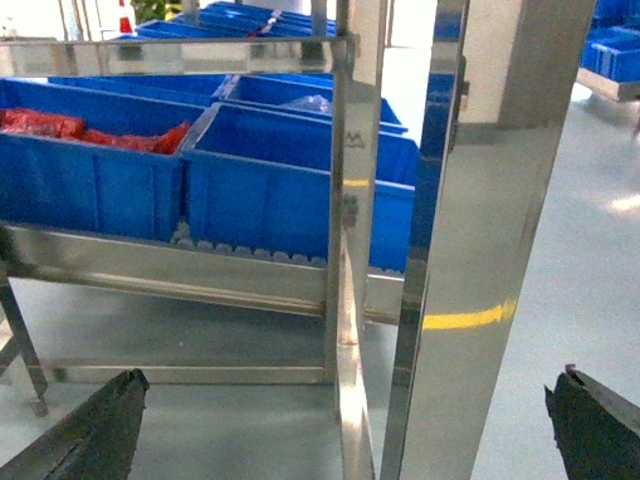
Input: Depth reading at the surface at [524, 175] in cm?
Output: Approximately 18.0 centimeters.
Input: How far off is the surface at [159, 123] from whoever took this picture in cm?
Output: Maybe 113.7 centimeters.
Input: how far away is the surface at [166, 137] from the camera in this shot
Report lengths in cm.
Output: It's about 106.8 centimeters away.
